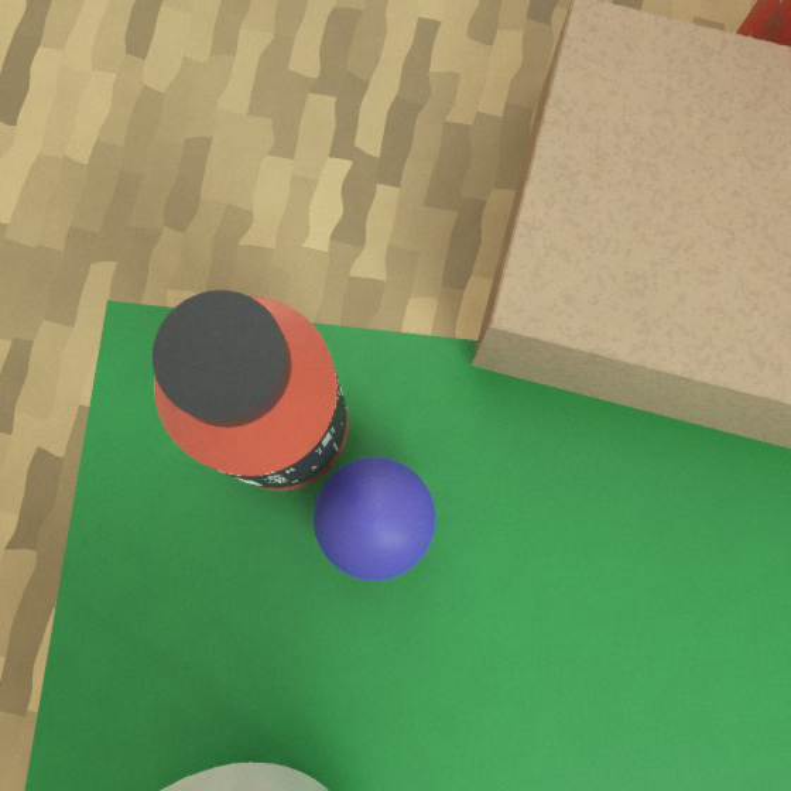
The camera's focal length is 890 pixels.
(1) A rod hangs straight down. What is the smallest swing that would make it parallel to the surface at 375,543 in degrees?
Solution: 66
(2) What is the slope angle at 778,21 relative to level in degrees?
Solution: 90
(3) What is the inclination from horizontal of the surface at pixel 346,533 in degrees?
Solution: 30
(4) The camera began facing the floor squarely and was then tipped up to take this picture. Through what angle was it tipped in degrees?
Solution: 9
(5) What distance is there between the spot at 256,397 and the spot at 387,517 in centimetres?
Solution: 9
